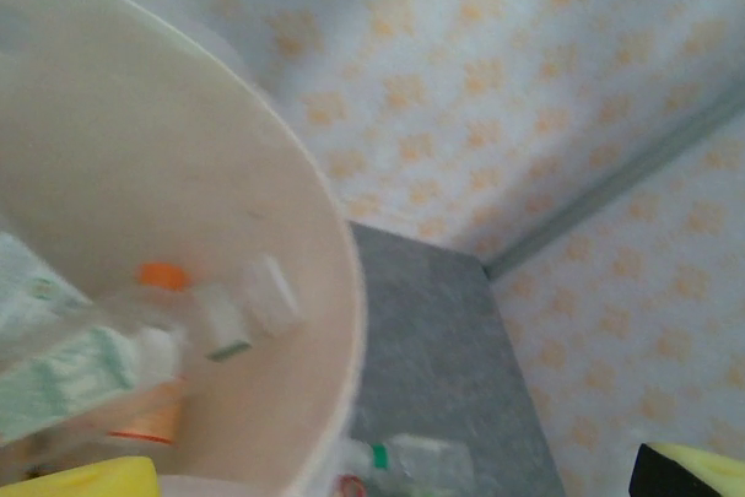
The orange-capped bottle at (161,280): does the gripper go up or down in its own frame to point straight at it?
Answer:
down
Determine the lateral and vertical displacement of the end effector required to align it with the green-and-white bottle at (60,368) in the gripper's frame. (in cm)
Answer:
left by 14.3 centimeters and down by 4.8 centimeters
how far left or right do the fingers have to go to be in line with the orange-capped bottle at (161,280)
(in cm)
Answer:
left by 15.1 centimeters
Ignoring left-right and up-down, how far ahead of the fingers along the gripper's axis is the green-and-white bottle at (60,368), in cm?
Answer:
9.9 centimeters
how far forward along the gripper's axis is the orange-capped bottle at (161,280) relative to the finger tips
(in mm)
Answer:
213 millimeters
